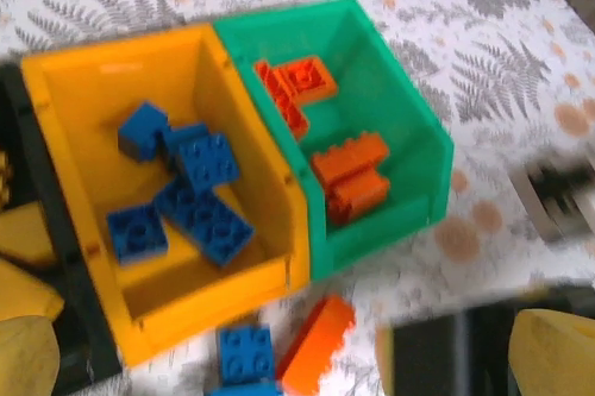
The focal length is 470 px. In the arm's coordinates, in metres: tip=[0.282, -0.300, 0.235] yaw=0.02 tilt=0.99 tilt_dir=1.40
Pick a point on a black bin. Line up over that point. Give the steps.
Black bin: at (62, 236)
Where the gripper would land: (184, 393)
Offset right in the picture ≈ -0.072 m
Offset up in the picture ≈ 0.064 m
Picture right, in the arm's axes = (cos(yaw), sin(yaw)) = (cos(0.02), sin(0.02)) = (1.000, 0.020)
Picture up, in the arm's axes = (-sin(yaw), cos(yaw)) = (-0.020, 1.000)
Move = offset right × picture right + offset up × picture up = -0.072 × (1.000, 0.020) + 0.064 × (-0.020, 1.000) = (-0.073, 0.063) m
Goal = tip + move = (0.282, -0.300) + (-0.073, 0.063) = (0.209, -0.237) m
Distance to move = √((-0.073)² + 0.063²) = 0.096 m
Lined up before moving (within 0.02 m)? 0.096 ≥ 0.02, so no
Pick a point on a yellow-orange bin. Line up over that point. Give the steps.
Yellow-orange bin: at (205, 309)
Where the gripper would land: (184, 393)
Offset right in the picture ≈ 0.005 m
Offset up in the picture ≈ 0.041 m
Picture right, in the arm's axes = (cos(yaw), sin(yaw)) = (cos(0.02), sin(0.02)) = (1.000, 0.020)
Picture up, in the arm's axes = (-sin(yaw), cos(yaw)) = (-0.020, 1.000)
Move = offset right × picture right + offset up × picture up = 0.005 × (1.000, 0.020) + 0.041 × (-0.020, 1.000) = (0.004, 0.041) m
Goal = tip + move = (0.282, -0.300) + (0.004, 0.041) = (0.286, -0.259) m
Distance to move = √(0.004² + 0.041²) = 0.041 m
Lined up before moving (within 0.02 m)? 0.041 ≥ 0.02, so no
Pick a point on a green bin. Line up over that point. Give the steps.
Green bin: at (383, 236)
Where the gripper would land: (184, 393)
Offset right in the picture ≈ 0.125 m
Offset up in the picture ≈ 0.096 m
Picture right, in the arm's axes = (cos(yaw), sin(yaw)) = (cos(0.02), sin(0.02)) = (1.000, 0.020)
Picture up, in the arm's axes = (-sin(yaw), cos(yaw)) = (-0.020, 1.000)
Move = offset right × picture right + offset up × picture up = 0.125 × (1.000, 0.020) + 0.096 × (-0.020, 1.000) = (0.123, 0.099) m
Goal = tip + move = (0.282, -0.300) + (0.123, 0.099) = (0.405, -0.201) m
Distance to move = √(0.123² + 0.099²) = 0.158 m
Lined up before moving (within 0.02 m)? 0.158 ≥ 0.02, so no
